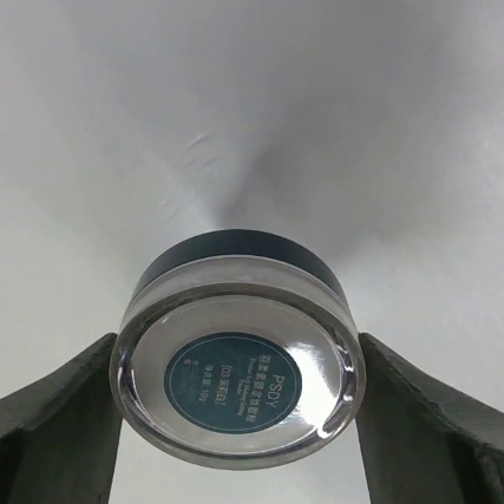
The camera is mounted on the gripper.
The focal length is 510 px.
Width-wise, the small round compact located at (x=236, y=362) comes in at 5.9 cm.
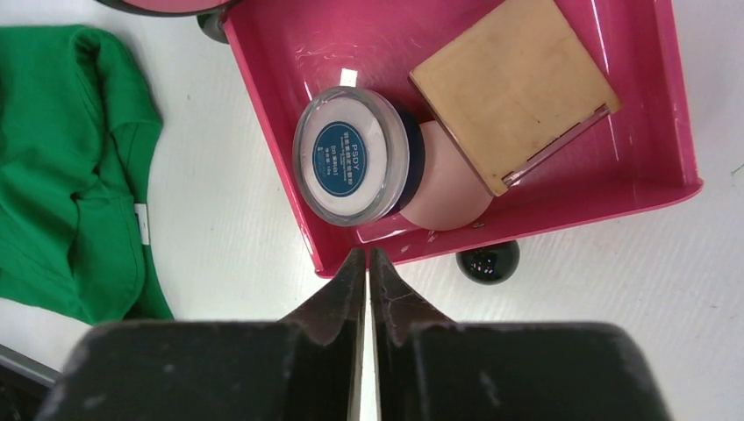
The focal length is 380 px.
Width-wise, the black knob located at (x=487, y=263) comes in at 2.7 cm.
